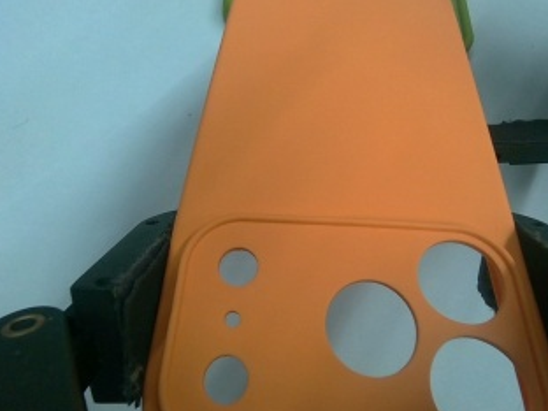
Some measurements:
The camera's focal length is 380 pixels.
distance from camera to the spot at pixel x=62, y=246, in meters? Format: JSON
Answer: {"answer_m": 0.162}
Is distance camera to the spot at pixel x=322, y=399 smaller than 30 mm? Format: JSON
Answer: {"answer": false}
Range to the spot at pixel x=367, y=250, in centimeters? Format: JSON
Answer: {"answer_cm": 7.1}
